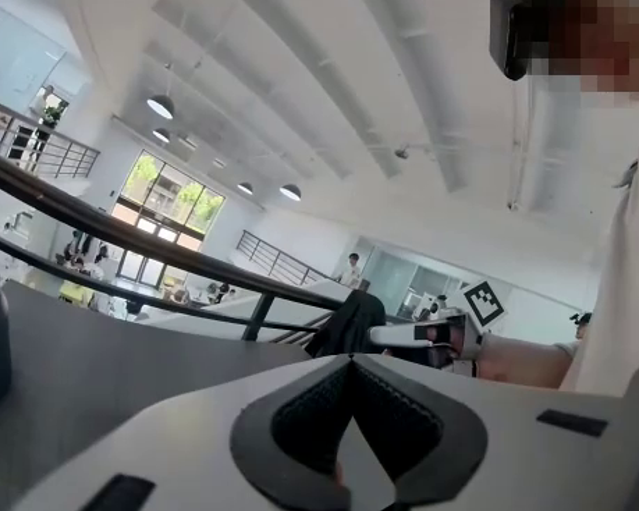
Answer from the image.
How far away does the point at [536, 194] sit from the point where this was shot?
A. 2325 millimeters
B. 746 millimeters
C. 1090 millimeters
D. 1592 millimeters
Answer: A
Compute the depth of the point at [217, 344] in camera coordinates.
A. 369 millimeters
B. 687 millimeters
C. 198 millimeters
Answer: B
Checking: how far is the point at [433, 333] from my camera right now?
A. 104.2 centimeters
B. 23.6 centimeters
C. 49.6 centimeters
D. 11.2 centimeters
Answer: B
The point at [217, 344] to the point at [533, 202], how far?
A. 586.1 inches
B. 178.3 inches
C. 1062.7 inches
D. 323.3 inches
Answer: B
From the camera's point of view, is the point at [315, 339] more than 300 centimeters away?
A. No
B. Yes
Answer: A
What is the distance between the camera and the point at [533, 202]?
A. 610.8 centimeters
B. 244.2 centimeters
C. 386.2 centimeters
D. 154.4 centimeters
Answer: B
